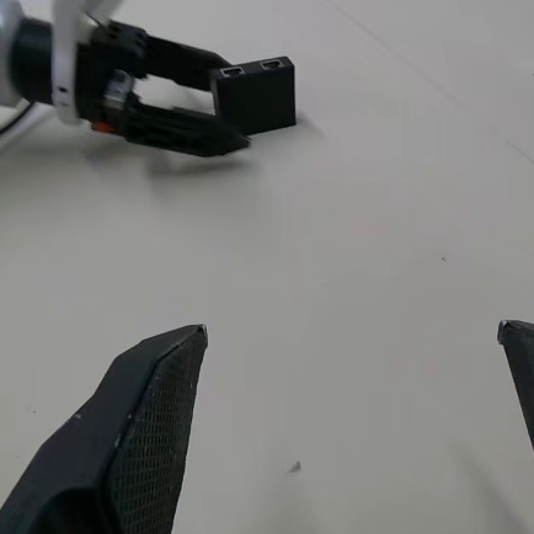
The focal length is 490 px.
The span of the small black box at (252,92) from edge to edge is 5.1 centimeters.
